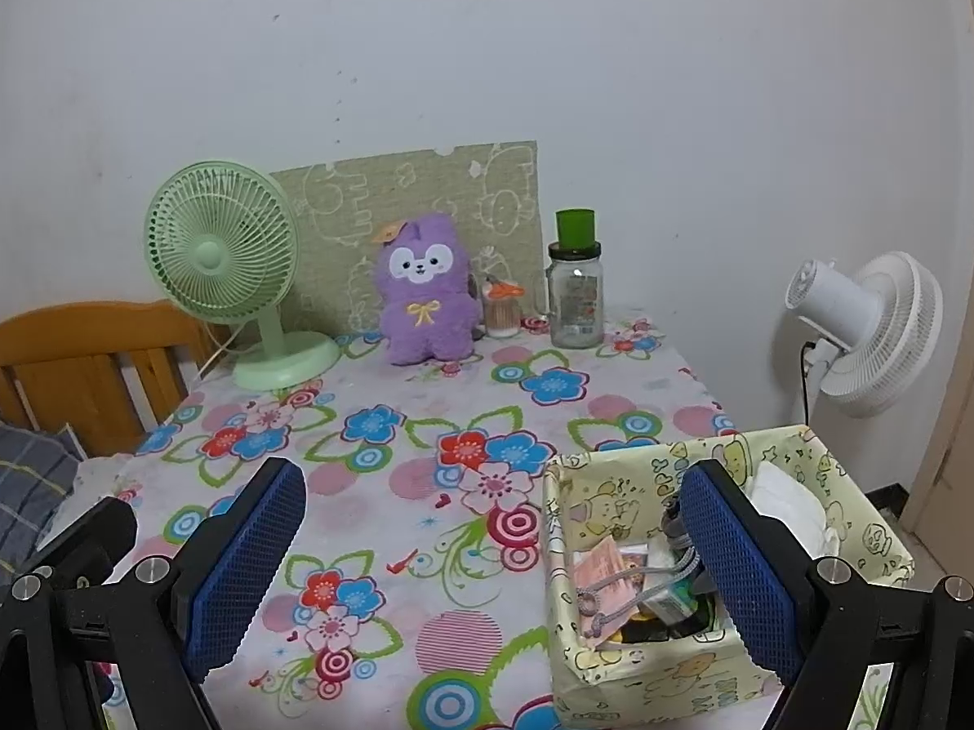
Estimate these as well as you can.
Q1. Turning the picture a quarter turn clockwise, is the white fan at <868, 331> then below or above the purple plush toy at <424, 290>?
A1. below

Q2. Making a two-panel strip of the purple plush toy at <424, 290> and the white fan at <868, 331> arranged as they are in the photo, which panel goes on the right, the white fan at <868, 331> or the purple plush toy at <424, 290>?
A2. the white fan

